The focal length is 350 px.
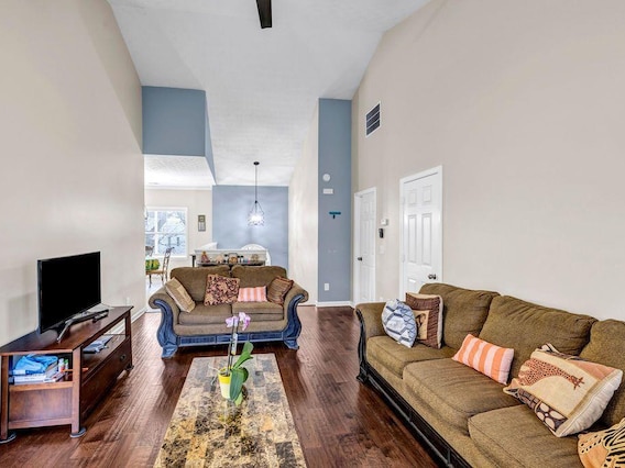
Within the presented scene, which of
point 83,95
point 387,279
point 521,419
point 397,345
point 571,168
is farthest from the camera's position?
point 387,279

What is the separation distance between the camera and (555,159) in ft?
7.69

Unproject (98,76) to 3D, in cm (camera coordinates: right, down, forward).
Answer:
(-239, -176, 383)

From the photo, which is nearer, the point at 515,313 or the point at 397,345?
the point at 515,313

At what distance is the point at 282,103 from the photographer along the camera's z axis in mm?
6234

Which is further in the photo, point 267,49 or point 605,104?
point 267,49

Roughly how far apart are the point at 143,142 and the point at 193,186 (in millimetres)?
4735

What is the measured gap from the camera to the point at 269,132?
23.3 feet

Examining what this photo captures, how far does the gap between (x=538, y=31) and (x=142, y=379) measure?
4274 mm

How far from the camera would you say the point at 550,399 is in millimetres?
1715

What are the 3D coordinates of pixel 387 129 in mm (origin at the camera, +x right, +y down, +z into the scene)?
(1045, -1461, 4842)

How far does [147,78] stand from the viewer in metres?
5.34

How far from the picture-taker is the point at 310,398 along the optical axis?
289cm

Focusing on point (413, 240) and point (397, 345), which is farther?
point (413, 240)

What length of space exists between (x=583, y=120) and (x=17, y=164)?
12.4ft

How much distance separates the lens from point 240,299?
14.0 feet

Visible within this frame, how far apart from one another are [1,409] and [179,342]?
1.70m

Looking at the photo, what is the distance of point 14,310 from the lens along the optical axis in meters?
2.48

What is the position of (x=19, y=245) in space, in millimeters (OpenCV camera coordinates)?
(-2155, 85, 2514)

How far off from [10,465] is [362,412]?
7.46ft

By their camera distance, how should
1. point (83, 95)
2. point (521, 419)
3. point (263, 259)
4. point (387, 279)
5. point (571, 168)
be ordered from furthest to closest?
point (263, 259), point (387, 279), point (83, 95), point (571, 168), point (521, 419)

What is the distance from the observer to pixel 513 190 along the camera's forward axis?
2702 mm

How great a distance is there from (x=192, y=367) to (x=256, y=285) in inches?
75.4
